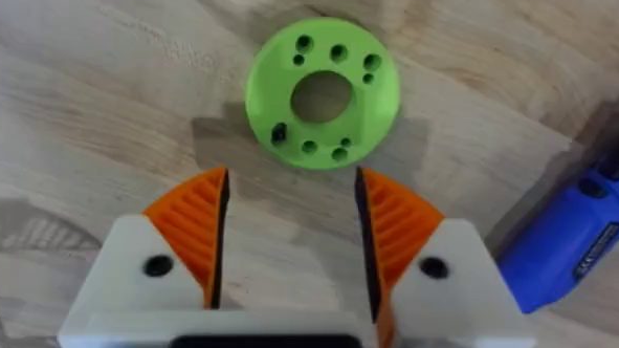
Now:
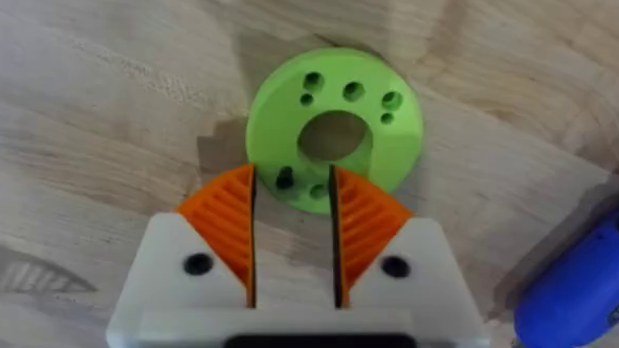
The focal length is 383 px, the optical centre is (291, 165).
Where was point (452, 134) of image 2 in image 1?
[429, 100]
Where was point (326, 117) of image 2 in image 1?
[315, 77]
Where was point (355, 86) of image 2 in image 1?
[340, 49]
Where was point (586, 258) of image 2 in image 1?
[552, 217]
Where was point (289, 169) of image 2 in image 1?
[283, 125]
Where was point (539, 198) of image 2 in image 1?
[510, 163]
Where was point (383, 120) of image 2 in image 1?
[365, 80]
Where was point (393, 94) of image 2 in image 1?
[373, 57]
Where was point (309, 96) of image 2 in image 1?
[301, 57]
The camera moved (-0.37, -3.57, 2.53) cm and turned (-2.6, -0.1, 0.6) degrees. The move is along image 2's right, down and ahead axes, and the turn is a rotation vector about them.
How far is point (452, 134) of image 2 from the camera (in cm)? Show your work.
Same point in image 1: (429, 100)
Lens distortion: small
Without the rotation = (429, 100) rotated by (2.6, 0.1, -0.6) degrees = (430, 80)
Parallax in y = 80 - 134 = -54 px
Pixels from centre = 80 - 165 = -85 px
Depth = (focal length * move down - pixels from centre * move ahead) / parallax = (383 * (-3.57) - (-85) * 2.53) / (-54) = (-1367.31 - (-215.05)) / (-54) = -1152.26 / (-54) = 21.3 cm
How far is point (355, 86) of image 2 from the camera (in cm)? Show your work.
Same point in image 1: (340, 49)
Lens distortion: small
Without the rotation = (340, 49) rotated by (2.6, 0.1, -0.6) degrees = (340, 29)
Parallax in y = 29 - 86 = -57 px
Pixels from centre = 29 - 165 = -136 px
Depth = (focal length * move down - pixels from centre * move ahead) / parallax = (383 * (-3.57) - (-136) * 2.53) / (-57) = (-1367.31 - (-344.08)) / (-57) = -1023.23 / (-57) = 18.0 cm
